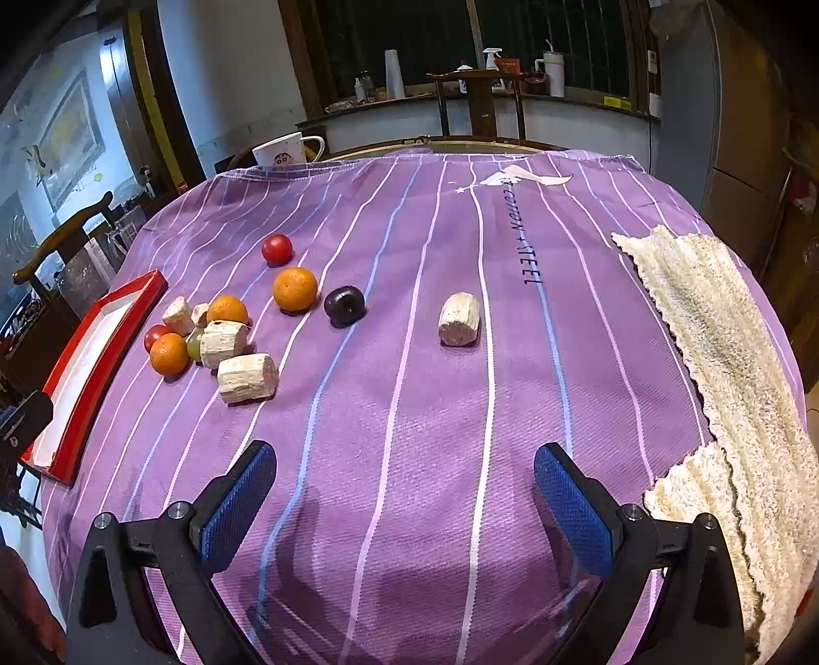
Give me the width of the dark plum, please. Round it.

Close to 3 centimetres.

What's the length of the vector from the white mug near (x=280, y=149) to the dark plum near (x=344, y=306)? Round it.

roughly 47 centimetres

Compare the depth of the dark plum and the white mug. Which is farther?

That would be the white mug.

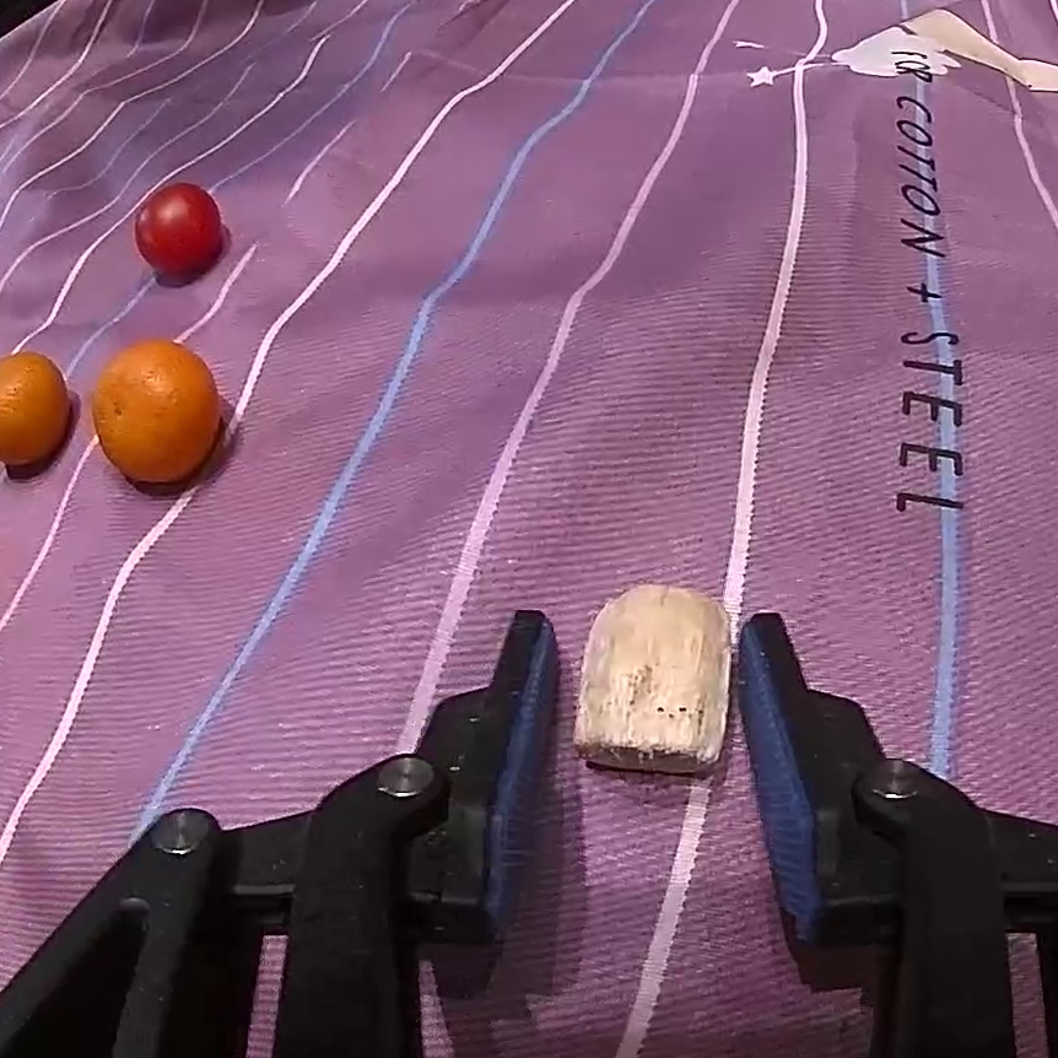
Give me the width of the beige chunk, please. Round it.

Close to 2 centimetres.

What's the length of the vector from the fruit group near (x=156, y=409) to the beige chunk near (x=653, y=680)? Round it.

roughly 13 centimetres

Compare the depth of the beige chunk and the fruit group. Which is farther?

That would be the fruit group.

